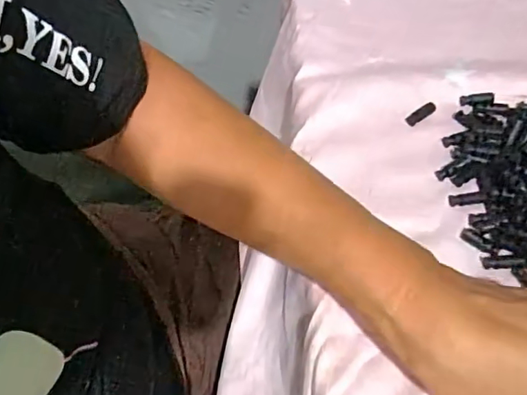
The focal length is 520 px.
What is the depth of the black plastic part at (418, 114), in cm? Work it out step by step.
Edges: (406, 123), (435, 104)
Actual size ≈ 2.7 cm
Apparent size = √((435 - 406)² + (123 - 104)²) = 35 px
Distance from the camera = focal length · actual size / apparent size = 520 · 2.7 / 35 = 40.1 cm
